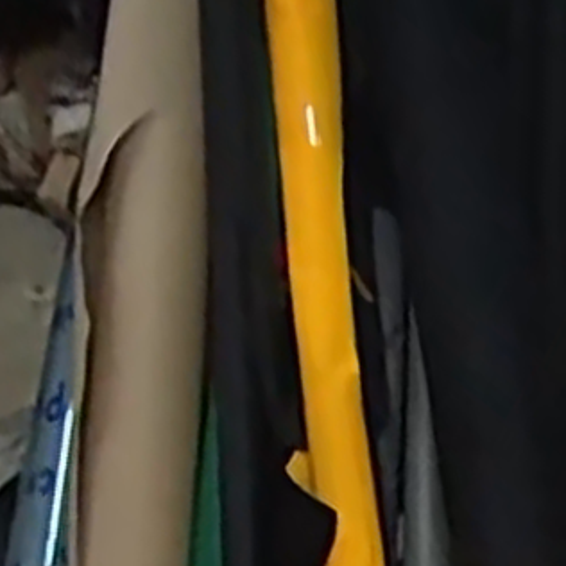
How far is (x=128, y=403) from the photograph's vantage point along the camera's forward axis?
1806 mm

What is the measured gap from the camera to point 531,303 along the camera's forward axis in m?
1.935

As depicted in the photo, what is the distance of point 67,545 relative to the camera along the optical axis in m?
1.816

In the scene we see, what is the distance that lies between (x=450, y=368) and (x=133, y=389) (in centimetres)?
44.6

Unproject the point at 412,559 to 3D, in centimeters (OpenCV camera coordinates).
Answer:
(17.9, 38.3, 182.2)

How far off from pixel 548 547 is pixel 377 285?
0.460m

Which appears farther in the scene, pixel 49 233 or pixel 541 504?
pixel 49 233

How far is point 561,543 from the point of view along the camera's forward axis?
1.904 meters

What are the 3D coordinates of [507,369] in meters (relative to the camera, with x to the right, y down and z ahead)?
(0.327, 0.126, 1.920)

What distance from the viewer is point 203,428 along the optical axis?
187.6 cm

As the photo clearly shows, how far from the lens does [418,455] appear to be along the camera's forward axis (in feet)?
6.116

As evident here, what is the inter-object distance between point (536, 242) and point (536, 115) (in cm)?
18.8

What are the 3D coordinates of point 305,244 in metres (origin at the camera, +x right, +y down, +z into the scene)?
(0.031, -0.051, 1.802)

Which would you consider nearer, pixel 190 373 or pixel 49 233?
pixel 190 373

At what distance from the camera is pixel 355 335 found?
1.823 metres

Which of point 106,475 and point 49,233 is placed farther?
point 49,233

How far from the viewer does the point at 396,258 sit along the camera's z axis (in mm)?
1869

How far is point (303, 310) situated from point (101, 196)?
1.039 feet

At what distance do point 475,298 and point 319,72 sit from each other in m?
0.388

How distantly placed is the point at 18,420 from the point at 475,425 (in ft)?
2.489

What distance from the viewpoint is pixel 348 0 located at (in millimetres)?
1867
